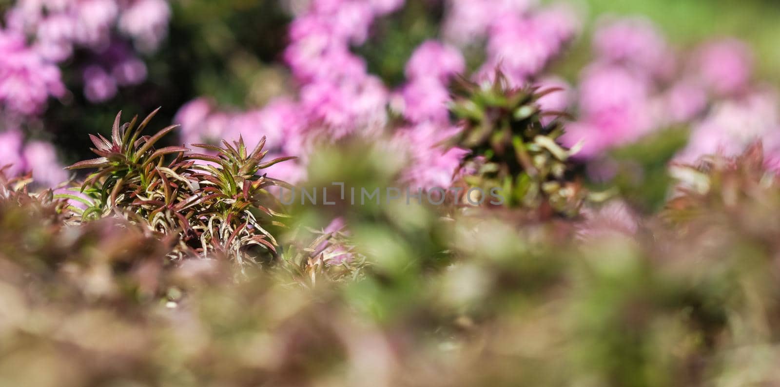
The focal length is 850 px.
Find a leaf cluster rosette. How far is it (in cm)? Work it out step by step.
Position in the image: (183, 192)
Endpoints: (70, 165), (282, 215)
Size in pixels = sqrt((282 - 70)**2 + (215 - 165)**2) = 218 px
True size ~ 5.5 cm
Depth = focal length * true size / size in pixels = 850 * 5.5 / 218 = 21.4 cm
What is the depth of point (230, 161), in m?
0.216
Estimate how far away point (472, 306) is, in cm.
19.3
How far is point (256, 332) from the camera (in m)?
0.188
